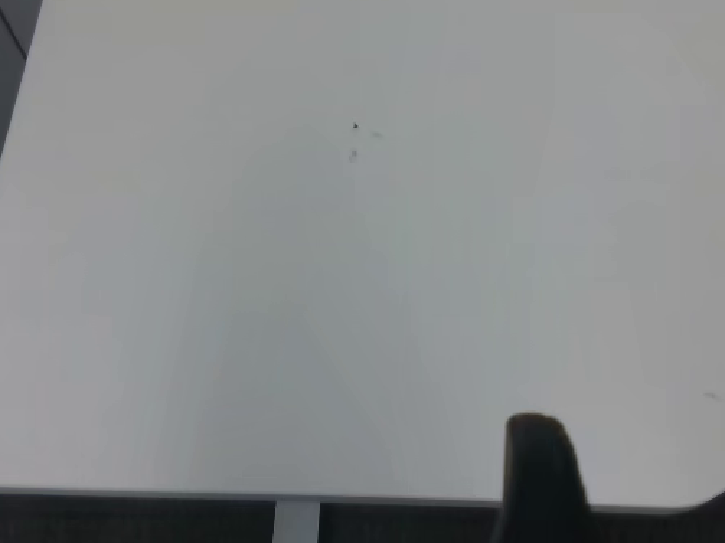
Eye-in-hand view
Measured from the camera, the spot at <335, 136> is 55.4 cm away.
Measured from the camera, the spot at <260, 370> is 48.2 cm away.
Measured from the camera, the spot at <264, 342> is 49.0 cm away.
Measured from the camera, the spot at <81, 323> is 49.9 cm away.
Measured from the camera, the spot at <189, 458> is 45.9 cm away.
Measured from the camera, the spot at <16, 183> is 54.4 cm away.
